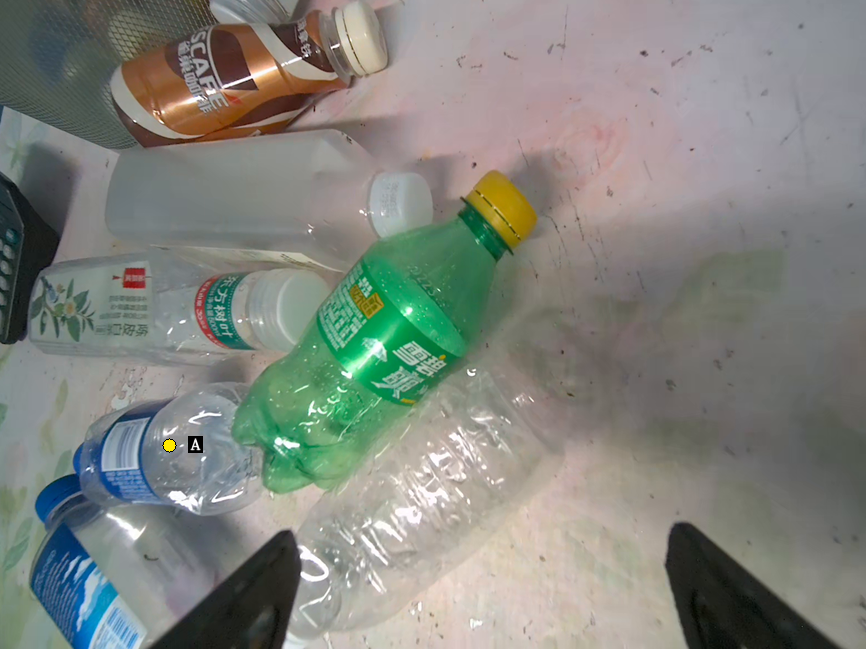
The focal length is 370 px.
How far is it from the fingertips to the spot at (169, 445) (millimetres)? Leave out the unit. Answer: 179
